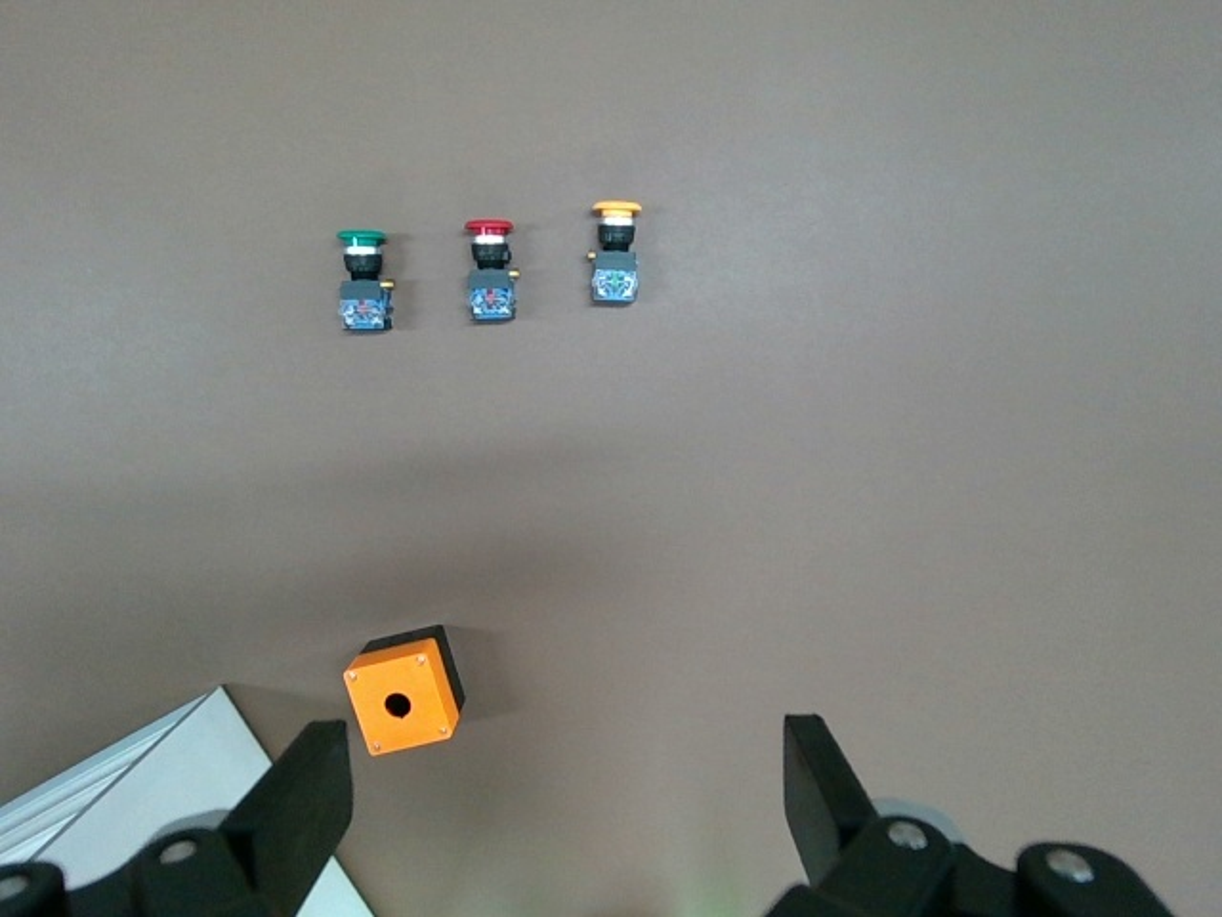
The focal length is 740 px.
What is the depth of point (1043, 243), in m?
0.61
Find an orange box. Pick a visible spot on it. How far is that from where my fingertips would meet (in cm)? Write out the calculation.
Where the fingertips would meet: pixel (566, 730), depth ≈ 16.4 cm
Orange box: pixel (405, 688), depth ≈ 60.0 cm
Forward = object depth − fingertip depth = 60.0 − 16.4 = 43.6 cm
Right of the fingertips ≈ -16.0 cm
Down from the fingertips ≈ 12.5 cm
Distance = √(forward² + right² + down²) = √(43.6² + (-16.0)² + 12.5²) = 48.1 cm
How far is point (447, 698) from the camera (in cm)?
61.8
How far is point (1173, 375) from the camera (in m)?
0.63
